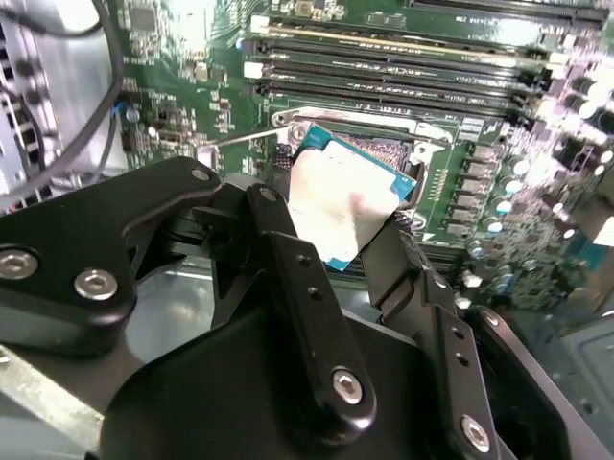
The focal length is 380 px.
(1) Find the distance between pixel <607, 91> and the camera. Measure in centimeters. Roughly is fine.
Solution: ~19 cm
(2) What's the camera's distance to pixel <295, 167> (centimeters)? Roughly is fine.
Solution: ~14 cm
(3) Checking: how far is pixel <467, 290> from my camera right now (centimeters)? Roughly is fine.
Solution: ~25 cm
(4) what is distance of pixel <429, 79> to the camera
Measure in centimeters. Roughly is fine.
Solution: ~20 cm
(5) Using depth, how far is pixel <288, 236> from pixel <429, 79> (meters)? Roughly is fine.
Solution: ~0.15 m
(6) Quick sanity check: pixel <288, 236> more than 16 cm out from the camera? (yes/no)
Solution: no
